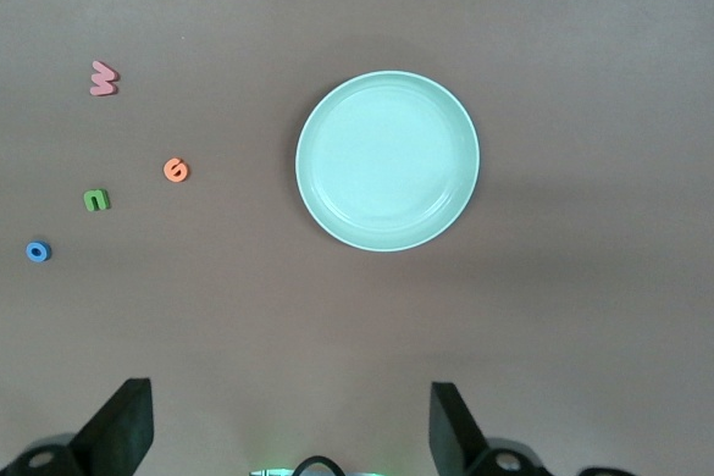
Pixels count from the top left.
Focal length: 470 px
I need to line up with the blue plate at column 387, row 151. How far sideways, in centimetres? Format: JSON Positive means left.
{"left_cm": -8.2}
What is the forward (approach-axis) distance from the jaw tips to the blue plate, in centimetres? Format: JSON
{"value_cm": 37.7}
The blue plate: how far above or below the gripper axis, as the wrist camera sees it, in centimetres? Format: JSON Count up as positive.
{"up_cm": 9.3}
